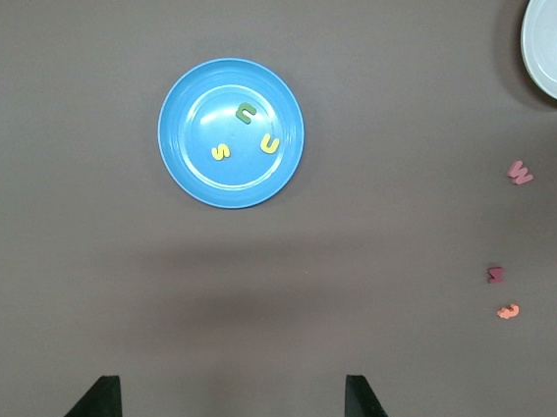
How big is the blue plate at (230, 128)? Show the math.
Real span ≈ 19.7 cm
Opposite edges: (230, 58), (230, 207)
Span in pixels = 207 - 58 = 149 px
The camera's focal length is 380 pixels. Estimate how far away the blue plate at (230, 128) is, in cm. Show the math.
Depth = focal length · real span / span in pixels = 380 · 19.7 / 149 = 50.2 cm
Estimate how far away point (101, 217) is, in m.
0.557
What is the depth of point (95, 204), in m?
0.553
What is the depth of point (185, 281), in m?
0.581
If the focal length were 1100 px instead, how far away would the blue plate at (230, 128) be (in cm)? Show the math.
Depth = focal length · real span / span in pixels = 1100 · 19.7 / 149 = 145.4 cm
